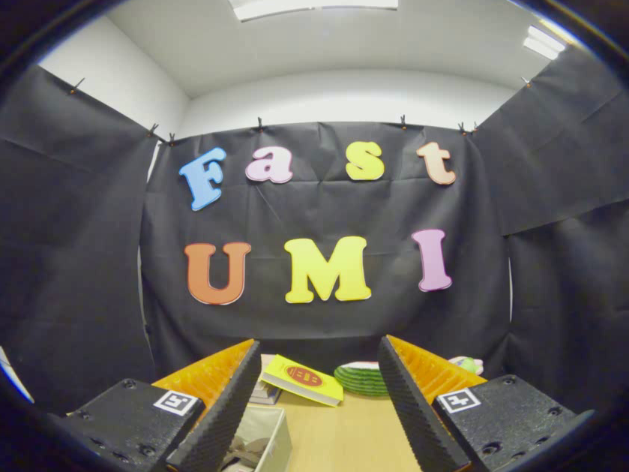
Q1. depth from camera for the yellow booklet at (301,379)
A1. roughly 26.2in

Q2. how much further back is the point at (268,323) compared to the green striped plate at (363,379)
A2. roughly 13.7in

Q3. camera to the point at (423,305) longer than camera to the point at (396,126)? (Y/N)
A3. N

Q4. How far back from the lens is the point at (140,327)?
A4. roughly 35.5in

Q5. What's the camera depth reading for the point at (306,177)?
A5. roughly 50.4in

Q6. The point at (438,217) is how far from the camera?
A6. roughly 44.9in

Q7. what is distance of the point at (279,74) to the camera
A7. roughly 86.1in

